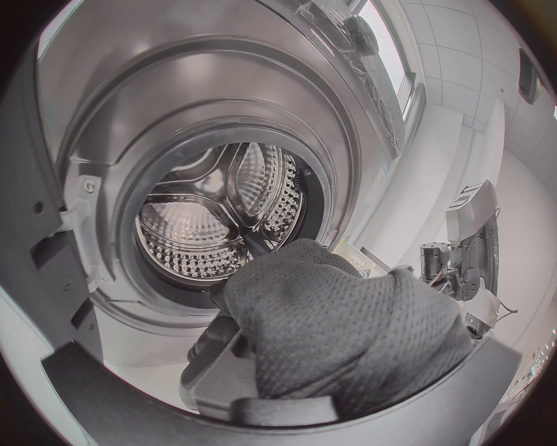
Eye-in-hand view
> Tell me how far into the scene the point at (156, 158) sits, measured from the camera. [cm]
I'd say 9.3 cm.
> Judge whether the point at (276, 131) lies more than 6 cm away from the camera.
yes
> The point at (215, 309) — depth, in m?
About 0.243 m.
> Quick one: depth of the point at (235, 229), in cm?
Somewhere near 52.1 cm.
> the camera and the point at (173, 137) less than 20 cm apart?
yes
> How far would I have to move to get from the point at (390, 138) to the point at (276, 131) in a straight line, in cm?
26.4 cm
